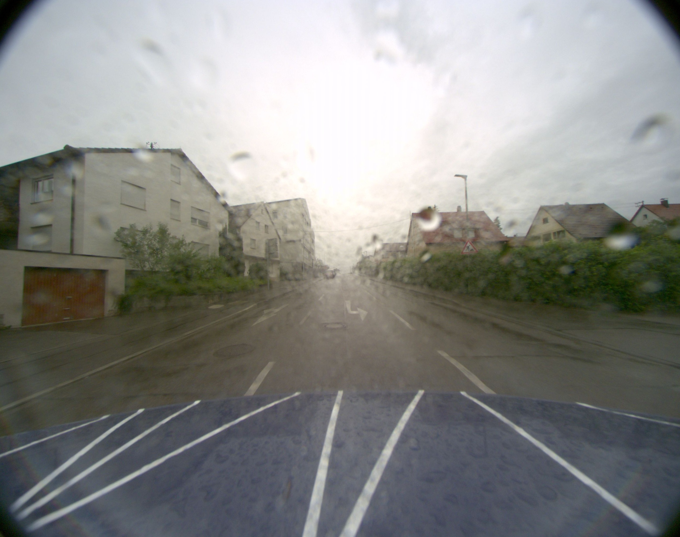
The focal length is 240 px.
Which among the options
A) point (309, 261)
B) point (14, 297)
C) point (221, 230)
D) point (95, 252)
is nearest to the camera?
point (14, 297)

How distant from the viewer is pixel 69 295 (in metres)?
9.75

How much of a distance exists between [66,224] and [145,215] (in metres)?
3.39

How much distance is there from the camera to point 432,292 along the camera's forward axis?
594 inches

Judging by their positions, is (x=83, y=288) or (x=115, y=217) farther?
(x=115, y=217)

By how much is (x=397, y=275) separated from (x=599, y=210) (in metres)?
32.8

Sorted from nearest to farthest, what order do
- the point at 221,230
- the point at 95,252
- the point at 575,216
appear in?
1. the point at 95,252
2. the point at 221,230
3. the point at 575,216

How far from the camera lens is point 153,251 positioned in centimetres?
1273

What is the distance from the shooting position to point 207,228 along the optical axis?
19952 mm

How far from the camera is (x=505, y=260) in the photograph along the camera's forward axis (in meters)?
10.3

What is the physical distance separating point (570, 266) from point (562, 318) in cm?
202

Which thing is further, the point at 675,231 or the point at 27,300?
the point at 675,231

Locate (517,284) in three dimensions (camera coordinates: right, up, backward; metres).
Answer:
(7.30, -0.57, -9.91)

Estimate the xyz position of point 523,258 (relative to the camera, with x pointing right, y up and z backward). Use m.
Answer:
(7.51, 0.52, -9.84)

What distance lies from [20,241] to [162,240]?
8.21 m

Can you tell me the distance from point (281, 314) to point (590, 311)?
11.6m

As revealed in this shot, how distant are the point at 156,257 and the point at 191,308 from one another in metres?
4.54

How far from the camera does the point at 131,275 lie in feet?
47.1

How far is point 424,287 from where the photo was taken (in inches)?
721

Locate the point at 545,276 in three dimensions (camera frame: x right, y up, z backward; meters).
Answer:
(8.01, -0.22, -9.35)

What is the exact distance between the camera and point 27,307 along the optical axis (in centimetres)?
865

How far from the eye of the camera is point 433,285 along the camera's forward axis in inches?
641

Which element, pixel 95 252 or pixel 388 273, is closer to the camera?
pixel 95 252
